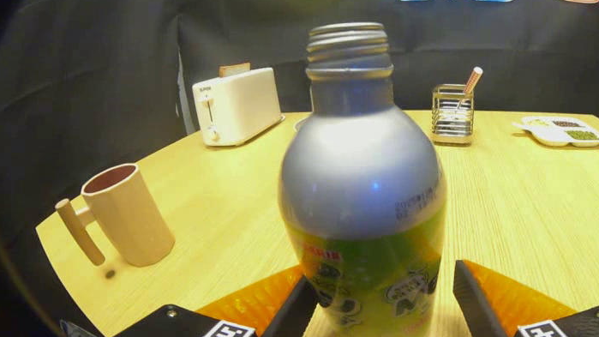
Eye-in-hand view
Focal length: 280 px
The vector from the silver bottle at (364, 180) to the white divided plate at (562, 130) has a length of 514 millimeters.
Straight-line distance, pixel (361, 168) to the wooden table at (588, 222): 270 millimeters.
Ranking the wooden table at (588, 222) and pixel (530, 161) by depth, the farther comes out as pixel (530, 161).
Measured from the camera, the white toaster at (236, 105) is 594 millimeters away.
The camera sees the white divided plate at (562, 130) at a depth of 332 millimeters.
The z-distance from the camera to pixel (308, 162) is 87 millimeters.
